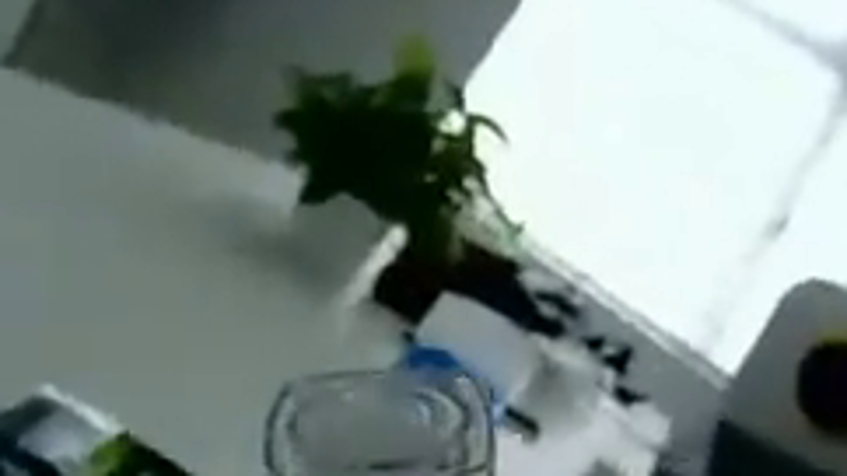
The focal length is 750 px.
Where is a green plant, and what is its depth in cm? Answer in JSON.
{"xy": [393, 141], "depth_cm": 107.3}
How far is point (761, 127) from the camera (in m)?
2.179
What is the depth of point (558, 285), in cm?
171.3
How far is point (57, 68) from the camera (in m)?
3.157
